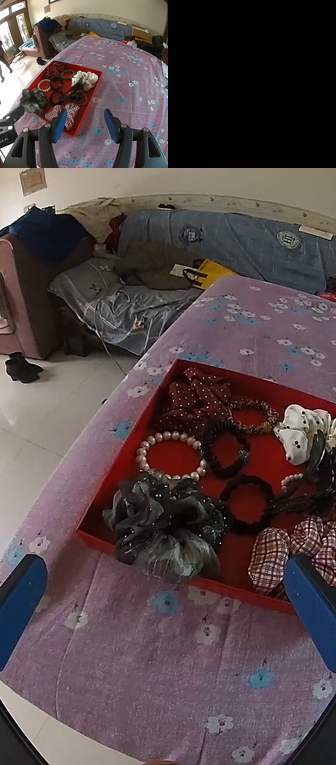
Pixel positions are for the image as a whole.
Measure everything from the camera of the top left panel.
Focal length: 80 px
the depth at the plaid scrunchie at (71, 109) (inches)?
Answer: 7.9
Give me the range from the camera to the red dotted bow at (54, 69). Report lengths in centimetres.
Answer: 30.4
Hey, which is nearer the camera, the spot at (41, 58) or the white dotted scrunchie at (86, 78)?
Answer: white dotted scrunchie at (86, 78)
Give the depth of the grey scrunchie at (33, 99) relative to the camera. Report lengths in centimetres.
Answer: 20.9
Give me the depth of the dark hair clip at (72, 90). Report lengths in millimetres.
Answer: 241
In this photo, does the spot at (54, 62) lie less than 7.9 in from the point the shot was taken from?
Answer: no
